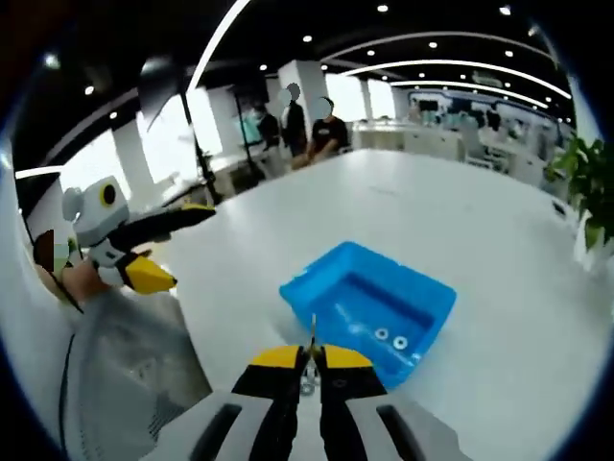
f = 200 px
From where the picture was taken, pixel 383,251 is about 0.33 m away.
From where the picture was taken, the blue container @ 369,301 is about 0.25 m away.
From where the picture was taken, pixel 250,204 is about 0.67 m away.
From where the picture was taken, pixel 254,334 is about 0.25 m away.
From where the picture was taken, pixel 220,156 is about 3.70 m away.
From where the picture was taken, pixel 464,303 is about 0.21 m away.
